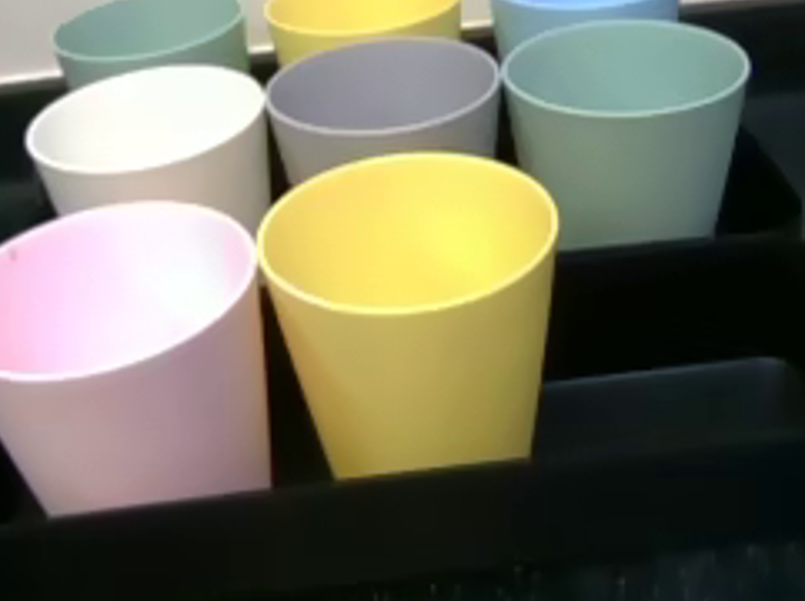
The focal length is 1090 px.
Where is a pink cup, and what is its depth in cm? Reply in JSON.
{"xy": [98, 315], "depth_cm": 28.3}
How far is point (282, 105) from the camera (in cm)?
34.0
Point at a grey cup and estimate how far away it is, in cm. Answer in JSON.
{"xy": [389, 95], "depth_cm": 36.4}
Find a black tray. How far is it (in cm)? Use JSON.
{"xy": [739, 372], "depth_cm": 33.4}
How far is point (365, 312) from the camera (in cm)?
23.2
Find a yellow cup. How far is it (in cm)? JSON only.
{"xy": [412, 238], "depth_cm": 29.1}
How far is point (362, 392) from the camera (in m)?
0.249
